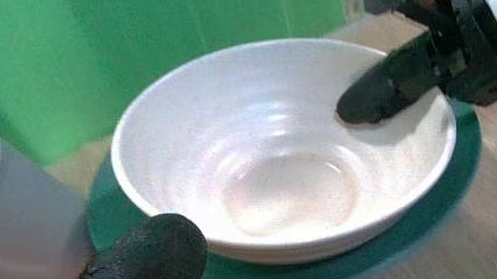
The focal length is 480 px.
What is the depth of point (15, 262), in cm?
21.5
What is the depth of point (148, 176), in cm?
23.6
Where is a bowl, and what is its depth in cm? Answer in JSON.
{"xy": [235, 143], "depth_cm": 28.9}
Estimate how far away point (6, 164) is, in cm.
21.2
